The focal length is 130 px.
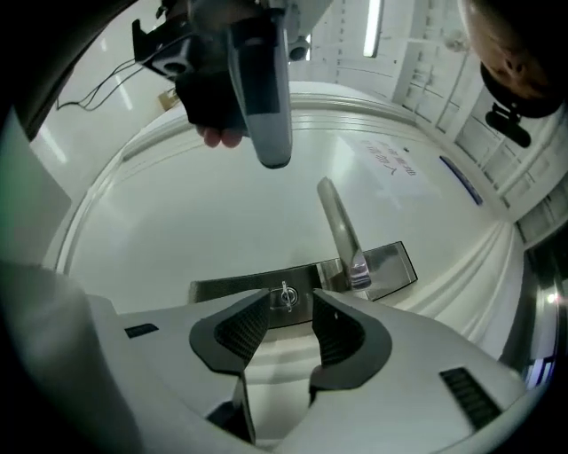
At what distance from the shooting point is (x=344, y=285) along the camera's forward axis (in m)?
0.15

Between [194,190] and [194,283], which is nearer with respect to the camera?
[194,283]

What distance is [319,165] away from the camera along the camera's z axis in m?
0.28

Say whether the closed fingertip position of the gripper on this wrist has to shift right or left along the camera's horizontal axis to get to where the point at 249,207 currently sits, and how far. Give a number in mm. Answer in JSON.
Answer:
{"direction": "left", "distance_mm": 56}

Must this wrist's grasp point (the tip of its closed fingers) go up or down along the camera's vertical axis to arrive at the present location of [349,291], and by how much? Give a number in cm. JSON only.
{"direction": "down", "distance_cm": 2.5}

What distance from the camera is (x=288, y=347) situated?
111 millimetres

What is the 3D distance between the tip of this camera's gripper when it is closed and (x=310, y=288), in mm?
60

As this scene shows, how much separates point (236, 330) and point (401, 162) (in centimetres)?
51.0

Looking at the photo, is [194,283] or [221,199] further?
[221,199]

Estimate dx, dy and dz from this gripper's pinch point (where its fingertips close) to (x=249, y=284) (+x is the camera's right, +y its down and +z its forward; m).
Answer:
(-0.039, 0.019, 0.051)

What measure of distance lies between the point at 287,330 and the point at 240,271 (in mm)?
93

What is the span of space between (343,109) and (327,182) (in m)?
0.69

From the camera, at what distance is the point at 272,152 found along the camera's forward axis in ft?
0.26

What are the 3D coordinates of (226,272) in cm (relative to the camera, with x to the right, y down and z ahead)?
(-8.2, 6.3, 17.0)

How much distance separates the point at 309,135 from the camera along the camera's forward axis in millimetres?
355

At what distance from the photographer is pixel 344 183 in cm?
25.3

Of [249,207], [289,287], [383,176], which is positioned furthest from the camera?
[383,176]

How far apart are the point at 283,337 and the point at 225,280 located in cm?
9.9

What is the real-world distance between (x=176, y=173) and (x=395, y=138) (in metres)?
0.77

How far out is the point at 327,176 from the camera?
263mm

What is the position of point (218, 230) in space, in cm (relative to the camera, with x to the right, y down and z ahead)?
(-10.8, 0.7, 20.2)

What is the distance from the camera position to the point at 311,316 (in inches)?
5.20

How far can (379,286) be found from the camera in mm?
147

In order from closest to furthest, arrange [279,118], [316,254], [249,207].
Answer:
[279,118] → [316,254] → [249,207]

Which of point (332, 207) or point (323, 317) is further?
point (332, 207)

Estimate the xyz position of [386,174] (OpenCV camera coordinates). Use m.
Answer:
(0.245, -0.129, 0.272)

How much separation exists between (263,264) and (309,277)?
2.50 inches
